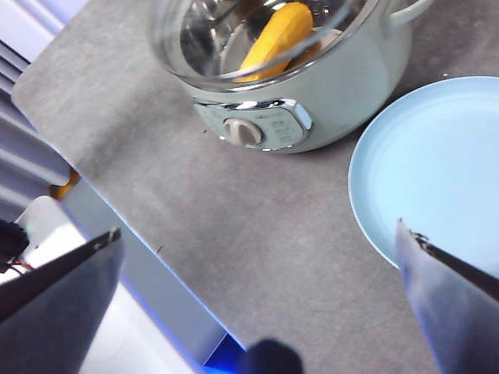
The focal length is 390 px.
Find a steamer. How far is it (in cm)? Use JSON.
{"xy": [344, 87], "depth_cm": 34.5}
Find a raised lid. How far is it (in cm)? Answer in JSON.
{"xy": [195, 33], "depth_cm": 43.1}
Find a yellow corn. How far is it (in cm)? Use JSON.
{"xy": [274, 39], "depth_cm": 41.0}
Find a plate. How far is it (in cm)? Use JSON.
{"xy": [453, 173], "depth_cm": 36.0}
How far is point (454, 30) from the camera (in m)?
0.433
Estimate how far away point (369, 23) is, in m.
0.318
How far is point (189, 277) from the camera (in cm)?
43.1
